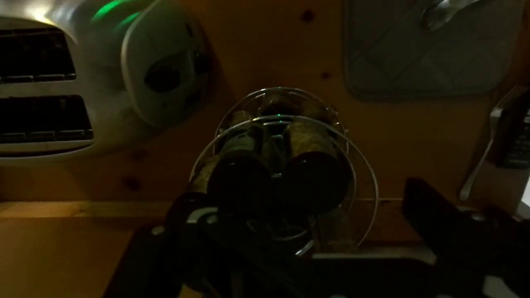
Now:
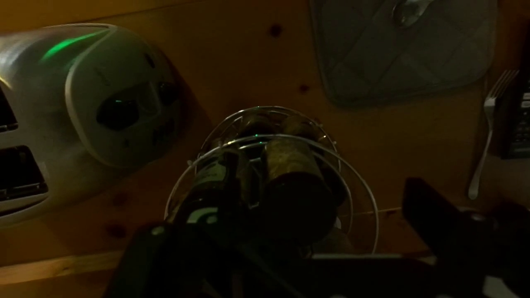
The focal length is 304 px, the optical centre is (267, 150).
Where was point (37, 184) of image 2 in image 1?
[82, 131]
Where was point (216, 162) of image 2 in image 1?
[245, 134]
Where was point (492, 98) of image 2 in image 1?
[499, 110]
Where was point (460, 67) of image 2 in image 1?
[475, 76]
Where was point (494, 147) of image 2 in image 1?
[492, 155]
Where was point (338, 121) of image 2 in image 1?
[352, 111]
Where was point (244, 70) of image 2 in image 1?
[271, 50]
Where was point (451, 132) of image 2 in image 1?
[455, 136]
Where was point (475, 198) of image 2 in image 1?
[466, 199]
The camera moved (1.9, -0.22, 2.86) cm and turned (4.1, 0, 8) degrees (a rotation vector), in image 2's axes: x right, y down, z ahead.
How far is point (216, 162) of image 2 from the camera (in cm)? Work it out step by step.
In image 1: (245, 134)
Lens distortion: small
With the camera's turn undone = (245, 134) rotated by (-4.1, 0, -8) degrees = (245, 159)
Parallax in x = 245 − 216 = 29 px
Pixels from centre = 245 − 267 = -22 px
Depth = (focal length × move right − pixels from centre × move ahead) / parallax = (304 × 1.9 − (-22) × 2.86) / 29 = (577.6 − (-62.92)) / 29 = 640.52 / 29 = 22.1 cm
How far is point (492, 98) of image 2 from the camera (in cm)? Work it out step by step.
In image 1: (499, 110)
Lens distortion: small
With the camera's turn undone = (499, 110) rotated by (-4.1, 0, -8) degrees = (490, 100)
Parallax in x = 490 − 492 = -2 px, too small to triangulate
Estimated depth ≈ 40.2 cm
